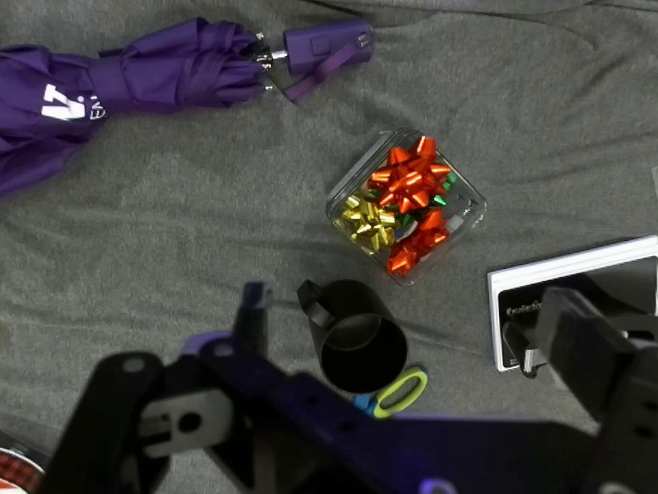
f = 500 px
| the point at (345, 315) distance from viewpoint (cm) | 45.6 |
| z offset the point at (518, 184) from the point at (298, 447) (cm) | 45.5 |
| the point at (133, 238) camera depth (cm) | 50.2 |
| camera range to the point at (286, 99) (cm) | 48.0 |
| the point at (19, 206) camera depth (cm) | 47.6 |
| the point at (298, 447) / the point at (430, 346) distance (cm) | 52.4 |
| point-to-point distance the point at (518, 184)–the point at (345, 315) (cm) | 24.3 |
